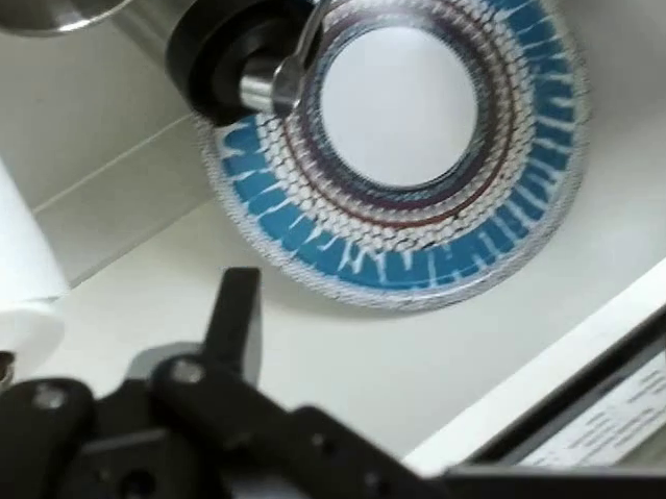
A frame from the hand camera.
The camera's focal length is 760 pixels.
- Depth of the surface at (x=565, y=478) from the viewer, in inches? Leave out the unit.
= 3.8
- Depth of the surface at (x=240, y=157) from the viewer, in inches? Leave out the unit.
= 30.0
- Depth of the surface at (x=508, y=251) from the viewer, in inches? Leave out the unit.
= 31.9
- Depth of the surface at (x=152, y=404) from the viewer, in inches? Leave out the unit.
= 4.4
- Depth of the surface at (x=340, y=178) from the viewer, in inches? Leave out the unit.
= 30.9
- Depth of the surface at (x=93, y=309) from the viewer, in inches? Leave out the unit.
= 32.9
